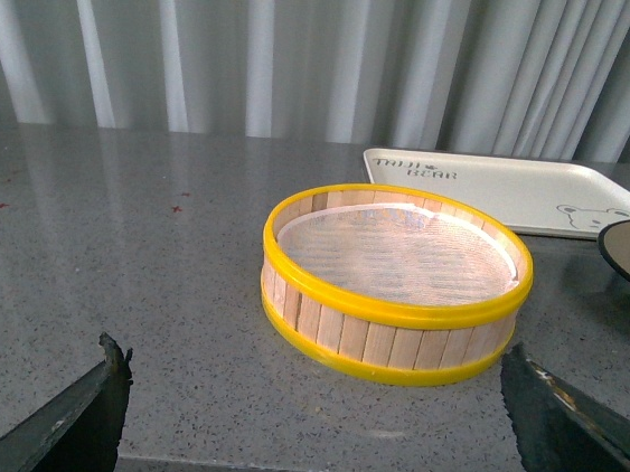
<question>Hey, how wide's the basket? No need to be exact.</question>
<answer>7 inches</answer>
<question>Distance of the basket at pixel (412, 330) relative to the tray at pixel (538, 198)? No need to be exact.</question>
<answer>19 inches</answer>
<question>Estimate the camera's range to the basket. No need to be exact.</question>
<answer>11 inches</answer>
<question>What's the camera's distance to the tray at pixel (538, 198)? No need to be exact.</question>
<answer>25 inches</answer>
